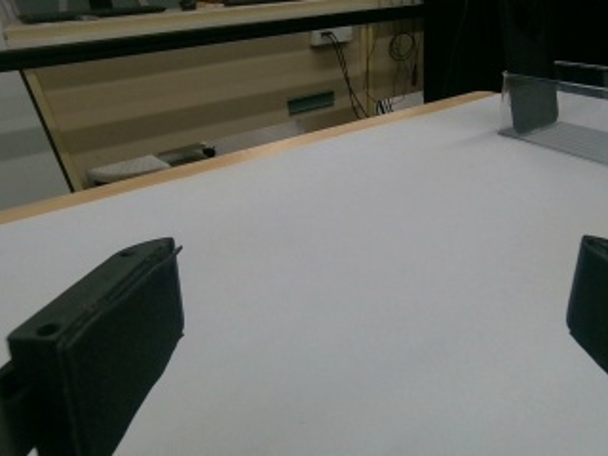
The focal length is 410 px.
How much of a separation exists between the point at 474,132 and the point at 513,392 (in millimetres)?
397

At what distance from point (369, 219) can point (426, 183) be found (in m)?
0.090

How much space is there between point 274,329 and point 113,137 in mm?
1348

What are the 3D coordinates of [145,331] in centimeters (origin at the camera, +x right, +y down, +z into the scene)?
(-3.0, 2.0, 8.0)

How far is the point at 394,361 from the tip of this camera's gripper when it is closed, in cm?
12.5

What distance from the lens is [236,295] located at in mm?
279

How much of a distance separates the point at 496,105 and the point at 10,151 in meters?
1.317

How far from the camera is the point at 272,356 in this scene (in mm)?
229

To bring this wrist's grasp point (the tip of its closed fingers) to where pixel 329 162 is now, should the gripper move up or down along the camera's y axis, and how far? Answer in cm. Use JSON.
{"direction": "up", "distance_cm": 8.2}

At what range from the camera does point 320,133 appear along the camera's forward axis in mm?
618

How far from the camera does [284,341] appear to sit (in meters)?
0.239

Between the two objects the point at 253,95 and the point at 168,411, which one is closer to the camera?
the point at 168,411

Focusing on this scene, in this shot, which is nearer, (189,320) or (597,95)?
(189,320)

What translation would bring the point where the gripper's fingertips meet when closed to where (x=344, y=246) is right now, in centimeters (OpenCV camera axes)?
(1.5, 0.6, 20.4)

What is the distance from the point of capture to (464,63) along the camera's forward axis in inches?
58.76

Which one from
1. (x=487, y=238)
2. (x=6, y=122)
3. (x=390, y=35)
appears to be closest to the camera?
(x=487, y=238)

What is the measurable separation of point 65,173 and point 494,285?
141.5 centimetres

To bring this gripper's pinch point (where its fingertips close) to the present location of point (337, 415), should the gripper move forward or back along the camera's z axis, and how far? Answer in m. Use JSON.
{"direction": "forward", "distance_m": 0.080}

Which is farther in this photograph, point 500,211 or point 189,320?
point 500,211

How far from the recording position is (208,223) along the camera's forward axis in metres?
0.371

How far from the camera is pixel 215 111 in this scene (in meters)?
1.511

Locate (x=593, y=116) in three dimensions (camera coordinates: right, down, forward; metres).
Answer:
(0.286, -0.110, 0.388)

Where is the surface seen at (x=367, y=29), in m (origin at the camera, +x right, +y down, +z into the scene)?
(0.257, -0.797, 1.639)

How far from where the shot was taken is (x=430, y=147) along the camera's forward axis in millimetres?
483

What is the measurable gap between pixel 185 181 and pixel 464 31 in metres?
1.374

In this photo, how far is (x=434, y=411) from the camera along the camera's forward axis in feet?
0.616

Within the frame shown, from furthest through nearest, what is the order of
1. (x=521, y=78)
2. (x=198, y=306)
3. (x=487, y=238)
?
(x=521, y=78), (x=487, y=238), (x=198, y=306)
